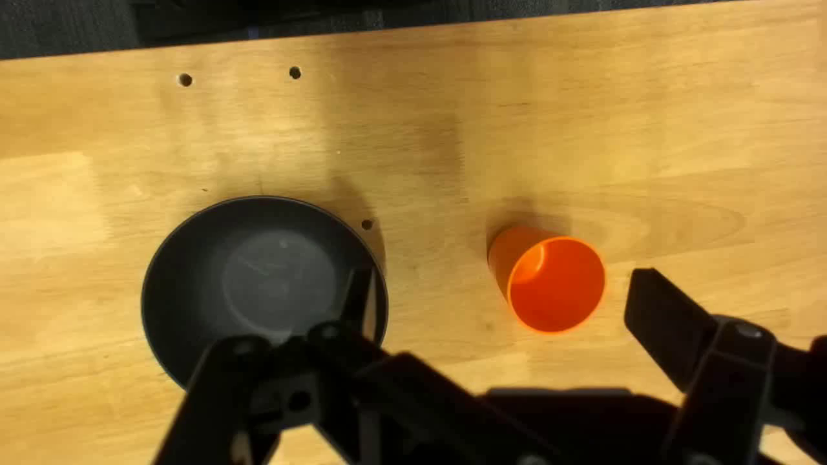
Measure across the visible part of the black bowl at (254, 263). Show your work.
Real span ≈ 16.7 cm
Edges: (142, 308), (372, 256)
Apparent span = √((372 − 142)² + (308 − 256)²) = 236 px
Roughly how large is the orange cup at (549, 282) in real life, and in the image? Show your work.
Real span ≈ 9.1 cm
Edges: (489, 267), (601, 296)
Apparent span = √((601 − 489)² + (296 − 267)²) = 116 px
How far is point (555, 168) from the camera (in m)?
0.415
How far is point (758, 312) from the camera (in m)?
0.483
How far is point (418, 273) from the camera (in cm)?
42.2
